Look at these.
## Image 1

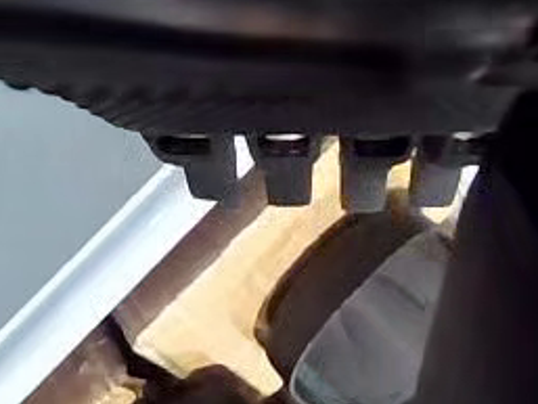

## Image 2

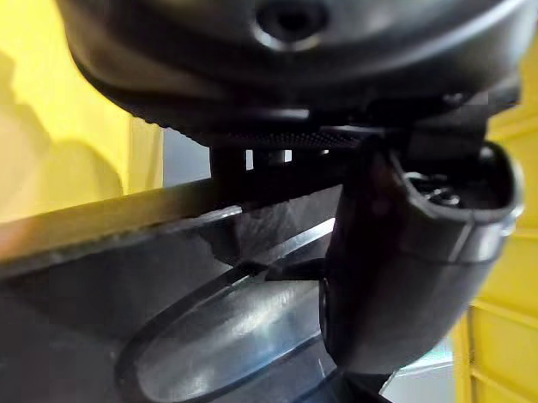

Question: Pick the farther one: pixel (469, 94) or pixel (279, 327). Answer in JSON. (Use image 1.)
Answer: {"value": "pixel (279, 327)"}

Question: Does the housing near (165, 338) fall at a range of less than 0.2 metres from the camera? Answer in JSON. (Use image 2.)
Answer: {"value": true}

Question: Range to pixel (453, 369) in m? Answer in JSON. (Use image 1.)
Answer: {"value_m": 0.059}

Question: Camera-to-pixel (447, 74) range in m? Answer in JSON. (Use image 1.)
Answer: {"value_m": 0.056}

